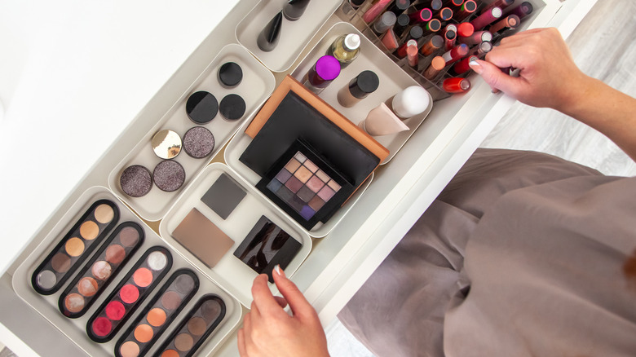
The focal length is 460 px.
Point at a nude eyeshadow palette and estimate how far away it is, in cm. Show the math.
Location: (100, 270)
Edges: (64, 314), (138, 224)
Apparent span = sqrt((138 - 64)^2 + (314 - 224)^2) = 117 px
Physical span ≈ 14.0 cm
Depth = focal length * physical span / apparent span = 460 * 14.0 / 117 = 55.0 cm
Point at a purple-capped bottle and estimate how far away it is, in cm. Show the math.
Location: (322, 73)
Edges: (310, 89), (335, 58)
Apparent span = sqrt((335 - 310)^2 + (89 - 58)^2) = 40 px
Physical span ≈ 4.7 cm
Depth = focal length * physical span / apparent span = 460 * 4.7 / 40 = 54.0 cm
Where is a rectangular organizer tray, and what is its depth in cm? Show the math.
Location: (180, 124)
Edges: (128, 204), (257, 60)
Apparent span = sqrt((257 - 128)^2 + (204 - 60)^2) = 193 px
Physical span ≈ 24.2 cm
Depth = focal length * physical span / apparent span = 460 * 24.2 / 193 = 57.7 cm
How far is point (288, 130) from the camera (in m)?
0.53
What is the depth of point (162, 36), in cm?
49.5
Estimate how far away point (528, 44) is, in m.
0.47
